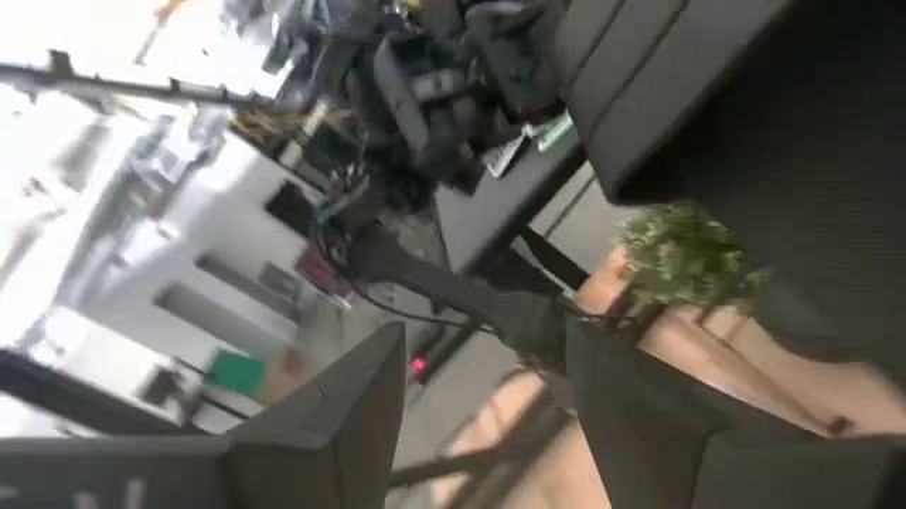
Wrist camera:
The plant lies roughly 36.8 cm from the fingertips.
